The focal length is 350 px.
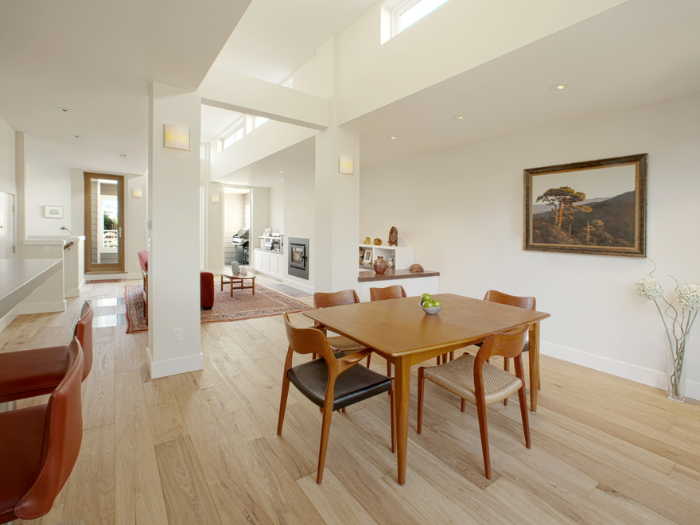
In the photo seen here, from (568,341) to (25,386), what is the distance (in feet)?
14.1

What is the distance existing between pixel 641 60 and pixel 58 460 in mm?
3510

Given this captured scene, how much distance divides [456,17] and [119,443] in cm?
370

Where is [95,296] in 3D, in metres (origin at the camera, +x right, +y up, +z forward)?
(-4.68, -0.62, 6.26)

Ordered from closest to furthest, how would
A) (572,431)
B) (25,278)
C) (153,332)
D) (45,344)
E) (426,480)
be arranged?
1. (25,278)
2. (426,480)
3. (572,431)
4. (153,332)
5. (45,344)

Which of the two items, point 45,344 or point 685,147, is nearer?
point 685,147

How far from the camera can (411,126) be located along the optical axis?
3877 mm

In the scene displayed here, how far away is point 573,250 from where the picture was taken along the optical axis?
3.65 meters

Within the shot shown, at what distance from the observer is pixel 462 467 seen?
1.96m

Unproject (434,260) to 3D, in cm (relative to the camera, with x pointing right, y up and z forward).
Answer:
(121, 3, 514)

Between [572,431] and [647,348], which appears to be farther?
[647,348]

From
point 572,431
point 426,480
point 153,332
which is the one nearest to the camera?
point 426,480

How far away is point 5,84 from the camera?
2973 millimetres

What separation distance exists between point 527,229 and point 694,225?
130 cm

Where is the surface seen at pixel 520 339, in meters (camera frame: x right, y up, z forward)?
(0.93, -0.42, 1.98)

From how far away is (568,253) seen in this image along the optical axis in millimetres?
3709

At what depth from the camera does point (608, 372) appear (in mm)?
3452

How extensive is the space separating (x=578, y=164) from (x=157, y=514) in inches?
167

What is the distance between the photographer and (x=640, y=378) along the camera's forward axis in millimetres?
3247

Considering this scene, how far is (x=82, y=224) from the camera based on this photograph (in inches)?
308

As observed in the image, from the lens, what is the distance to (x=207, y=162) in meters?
8.57

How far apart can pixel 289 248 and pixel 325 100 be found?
4533 mm

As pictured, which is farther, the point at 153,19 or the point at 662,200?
the point at 662,200
